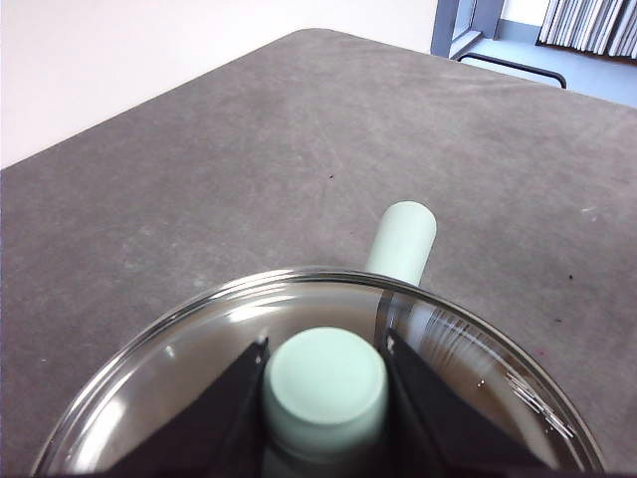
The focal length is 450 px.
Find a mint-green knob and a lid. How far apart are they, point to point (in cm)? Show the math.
Mint-green knob: pixel (325, 375), depth ≈ 9.1 cm
Lid: pixel (151, 380), depth ≈ 10.3 cm
Offset in the image plane ≈ 4.0 cm
Depth offset = 10.3 - 9.1 = 1.2 cm
Distance = sqrt(offset in the image plane^2 + depth offset^2) = sqrt(4.0^2 + 1.2^2) = 4.2 cm
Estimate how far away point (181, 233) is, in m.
0.411
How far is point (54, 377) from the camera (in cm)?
30.4
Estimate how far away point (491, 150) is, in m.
0.527
